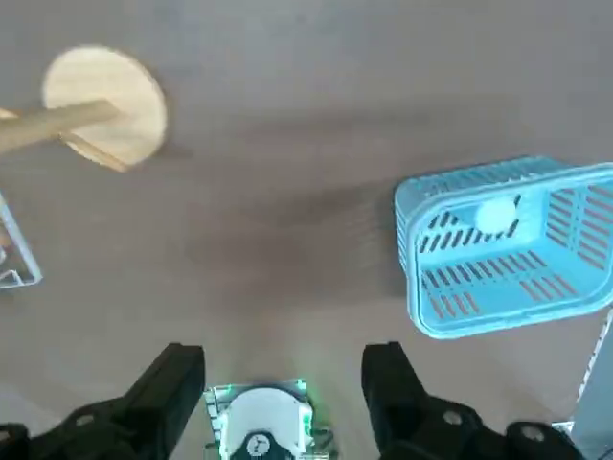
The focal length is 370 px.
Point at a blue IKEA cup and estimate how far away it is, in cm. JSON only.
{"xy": [495, 214], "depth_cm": 48.4}
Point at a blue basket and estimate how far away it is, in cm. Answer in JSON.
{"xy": [497, 255], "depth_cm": 60.0}
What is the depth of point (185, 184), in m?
0.534
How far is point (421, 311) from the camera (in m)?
0.469
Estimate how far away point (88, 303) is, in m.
0.611
